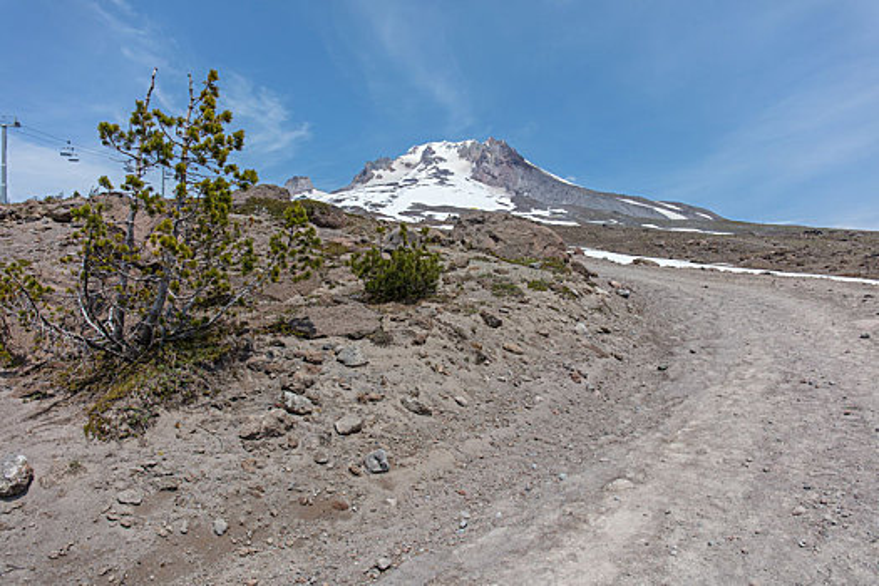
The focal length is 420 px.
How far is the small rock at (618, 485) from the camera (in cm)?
499.6
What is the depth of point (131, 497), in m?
4.22
